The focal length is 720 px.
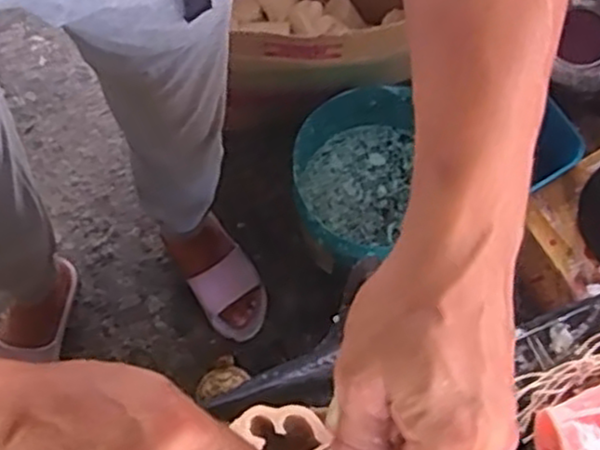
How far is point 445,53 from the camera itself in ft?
1.02

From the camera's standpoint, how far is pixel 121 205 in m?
1.24

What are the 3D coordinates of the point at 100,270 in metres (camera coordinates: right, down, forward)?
(-0.328, 0.076, 1.213)

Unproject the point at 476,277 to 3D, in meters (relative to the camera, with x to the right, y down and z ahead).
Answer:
(0.074, 0.022, 0.297)

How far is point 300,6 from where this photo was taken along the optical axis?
3.831 ft

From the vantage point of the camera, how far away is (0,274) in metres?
0.97

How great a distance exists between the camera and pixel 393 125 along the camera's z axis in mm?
1104

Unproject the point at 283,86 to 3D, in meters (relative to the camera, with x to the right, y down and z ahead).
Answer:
(-0.023, -0.207, 1.090)

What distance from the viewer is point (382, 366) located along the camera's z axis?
0.29m

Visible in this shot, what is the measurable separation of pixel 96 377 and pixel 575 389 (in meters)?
0.32

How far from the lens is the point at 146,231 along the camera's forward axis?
4.024 ft

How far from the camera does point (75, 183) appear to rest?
49.30 inches

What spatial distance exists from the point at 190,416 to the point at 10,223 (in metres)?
0.69

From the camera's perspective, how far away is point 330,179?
3.593ft
